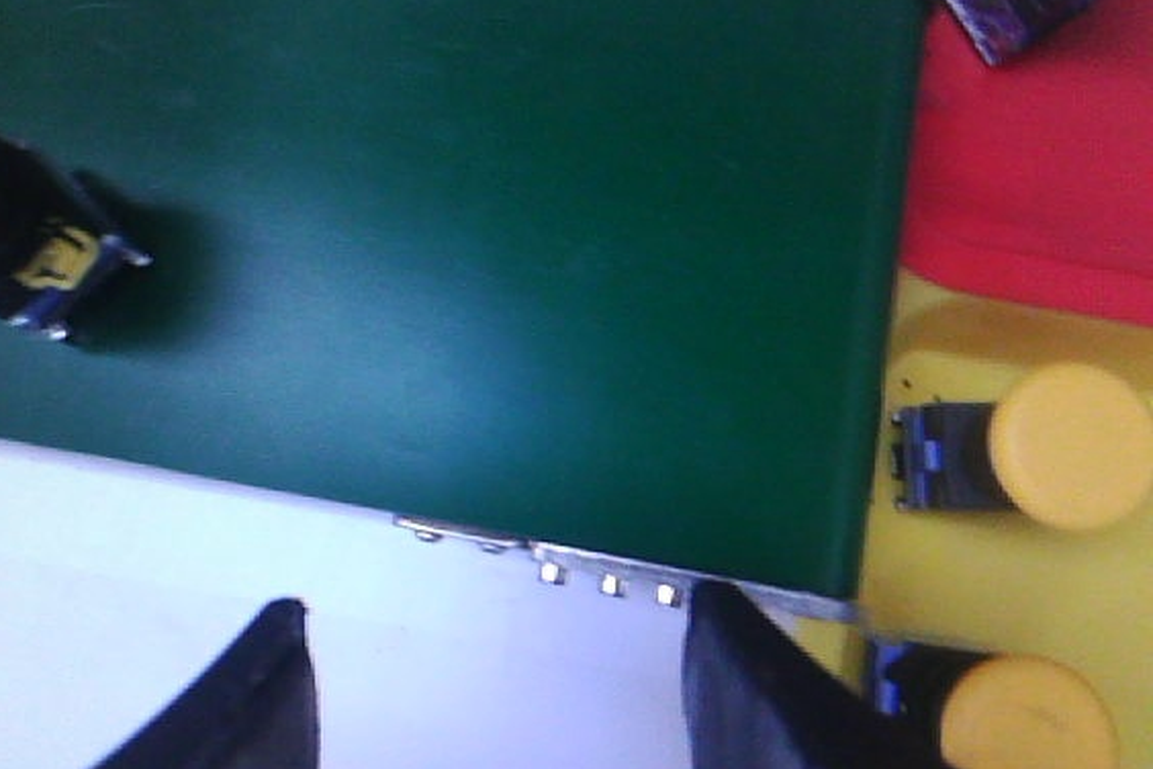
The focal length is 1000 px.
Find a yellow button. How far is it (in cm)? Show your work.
Position in the image: (1074, 426)
Edge pixels: (1071, 365), (1071, 528)
Size in pixels = 528 - 365 = 163 px
True size ≈ 3.7 cm
Distance = focal length × true size / size in pixels = 1000 × 3.7 / 163 = 22.7 cm
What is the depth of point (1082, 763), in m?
0.223
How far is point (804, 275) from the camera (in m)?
0.243
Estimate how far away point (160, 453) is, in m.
0.241
